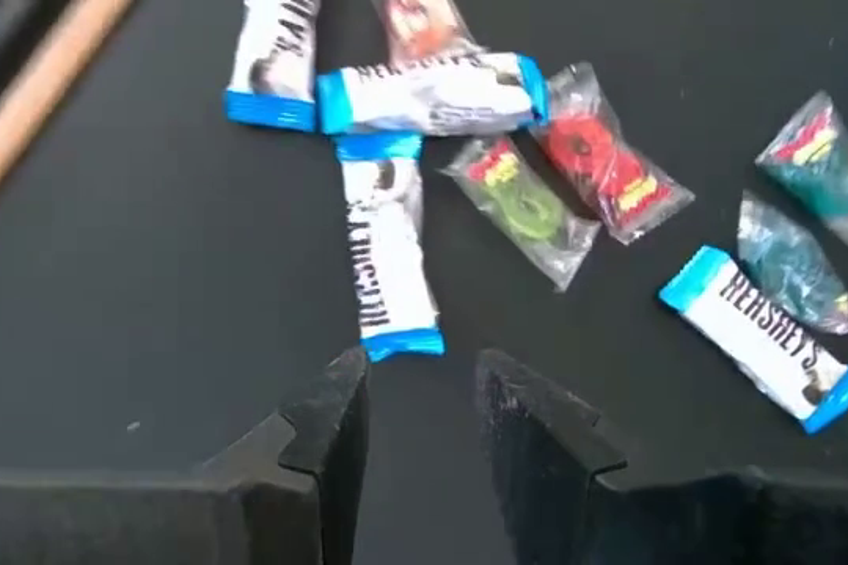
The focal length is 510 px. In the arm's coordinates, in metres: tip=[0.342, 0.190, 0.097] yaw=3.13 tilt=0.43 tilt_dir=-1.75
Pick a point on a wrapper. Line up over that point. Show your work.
Wrapper: at (798, 375)
Spot straight below the gripper: (390, 351)
Offset right in the picture ~ 0.179 m
Offset up in the picture ~ -0.013 m
Picture right, in the arm's axes = (cos(yaw), sin(yaw)) = (cos(3.13), sin(3.13)) = (-1.000, 0.012)
Picture up, in the arm's axes = (-sin(yaw), cos(yaw)) = (-0.012, -1.000)
Move = offset right * picture right + offset up * picture up = 0.179 * (-1.000, 0.012) + (-0.013) * (-0.012, -1.000) = (-0.179, 0.015) m
Target = tip + move = (0.342, 0.190) + (-0.179, 0.015) = (0.163, 0.205) m
Length of the move = sqrt((-0.179)**2 + 0.015**2) = 0.180 m
Already lined up (within 0.02 m)? 0.180 >= 0.02, so no
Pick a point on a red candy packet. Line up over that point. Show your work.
Red candy packet: at (635, 196)
Spot straight below the gripper: (390, 351)
Offset right in the picture ~ 0.107 m
Offset up in the picture ~ 0.065 m
Picture right, in the arm's axes = (cos(yaw), sin(yaw)) = (cos(3.13), sin(3.13)) = (-1.000, 0.012)
Picture up, in the arm's axes = (-sin(yaw), cos(yaw)) = (-0.012, -1.000)
Move = offset right * picture right + offset up * picture up = 0.107 * (-1.000, 0.012) + 0.065 * (-0.012, -1.000) = (-0.108, -0.064) m
Target = tip + move = (0.342, 0.190) + (-0.108, -0.064) = (0.234, 0.126) m
Length of the move = sqrt((-0.108)**2 + (-0.064)**2) = 0.126 m
Already lined up (within 0.02 m)? 0.126 >= 0.02, so no
